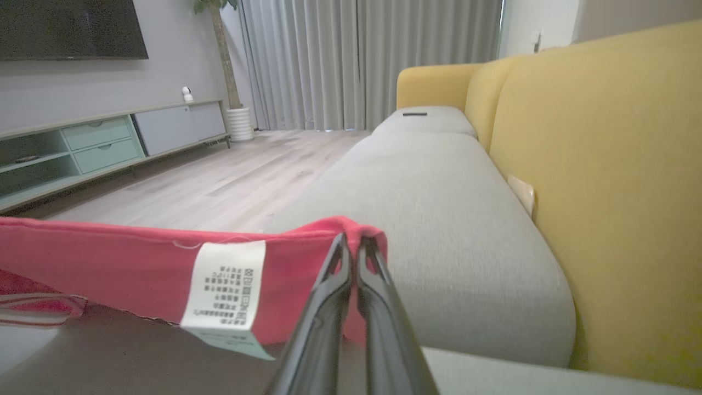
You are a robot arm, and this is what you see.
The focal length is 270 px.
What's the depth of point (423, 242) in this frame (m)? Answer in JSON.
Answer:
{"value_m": 0.452}
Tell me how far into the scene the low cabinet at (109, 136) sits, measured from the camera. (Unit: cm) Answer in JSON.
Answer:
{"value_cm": 176.9}
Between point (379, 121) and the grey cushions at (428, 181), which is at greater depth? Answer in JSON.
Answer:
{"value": "point (379, 121)"}
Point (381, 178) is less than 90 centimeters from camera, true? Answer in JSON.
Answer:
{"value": true}
